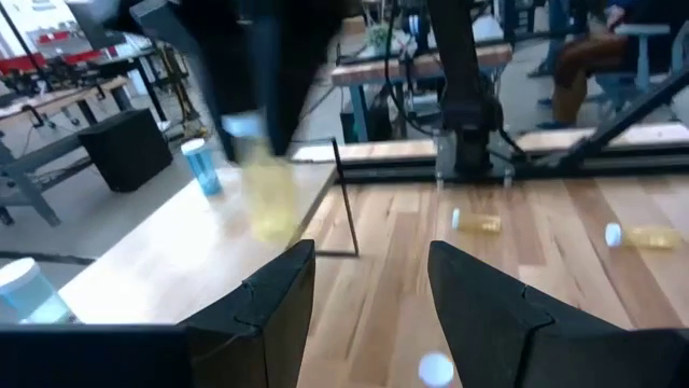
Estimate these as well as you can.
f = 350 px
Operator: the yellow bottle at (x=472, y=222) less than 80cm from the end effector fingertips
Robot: Yes
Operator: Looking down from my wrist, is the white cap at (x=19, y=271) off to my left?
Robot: Yes
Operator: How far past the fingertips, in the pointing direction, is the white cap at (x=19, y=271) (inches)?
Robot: 4.1
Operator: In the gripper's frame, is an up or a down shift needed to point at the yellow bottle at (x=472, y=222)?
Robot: down
